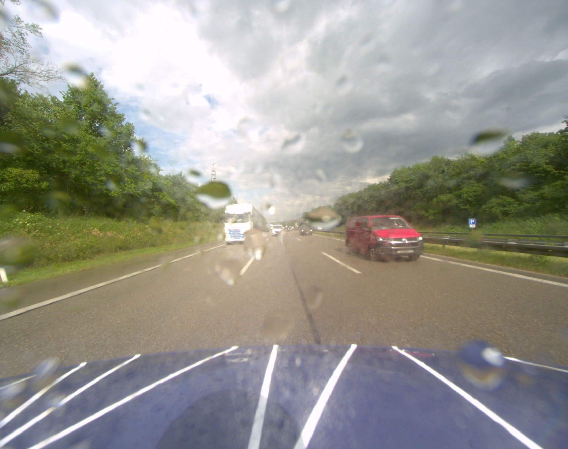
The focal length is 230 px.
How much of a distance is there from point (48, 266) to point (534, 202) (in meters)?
54.7

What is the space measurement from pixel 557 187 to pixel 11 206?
5578 centimetres

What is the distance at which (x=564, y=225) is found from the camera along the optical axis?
27.3 metres

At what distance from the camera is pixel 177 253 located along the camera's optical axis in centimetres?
1569

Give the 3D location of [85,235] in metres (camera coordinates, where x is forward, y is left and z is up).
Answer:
(14.60, 12.98, -0.75)

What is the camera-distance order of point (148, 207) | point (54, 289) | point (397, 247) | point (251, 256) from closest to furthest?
point (54, 289) < point (397, 247) < point (251, 256) < point (148, 207)

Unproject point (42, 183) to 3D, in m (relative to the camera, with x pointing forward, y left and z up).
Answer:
(16.11, 17.47, 2.94)

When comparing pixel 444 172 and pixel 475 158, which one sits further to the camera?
pixel 444 172

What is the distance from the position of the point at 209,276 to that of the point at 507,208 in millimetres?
45805

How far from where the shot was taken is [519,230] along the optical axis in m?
31.4

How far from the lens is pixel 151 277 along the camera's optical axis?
8.10m

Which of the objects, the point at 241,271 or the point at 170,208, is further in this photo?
the point at 170,208

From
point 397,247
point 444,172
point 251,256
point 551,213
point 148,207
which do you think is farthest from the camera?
point 444,172

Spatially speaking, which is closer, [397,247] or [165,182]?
[397,247]

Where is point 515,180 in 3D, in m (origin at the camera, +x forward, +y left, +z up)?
(36.82, -35.46, 6.72)

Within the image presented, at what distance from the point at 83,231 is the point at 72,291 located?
1108cm

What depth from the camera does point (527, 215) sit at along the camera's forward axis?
112 feet

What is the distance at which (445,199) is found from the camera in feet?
160

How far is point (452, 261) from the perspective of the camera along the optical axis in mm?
9730

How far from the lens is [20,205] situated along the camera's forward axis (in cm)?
1414

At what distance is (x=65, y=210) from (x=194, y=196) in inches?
1243

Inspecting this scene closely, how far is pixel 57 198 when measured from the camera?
17.5 meters

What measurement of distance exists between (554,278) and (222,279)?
9330 millimetres
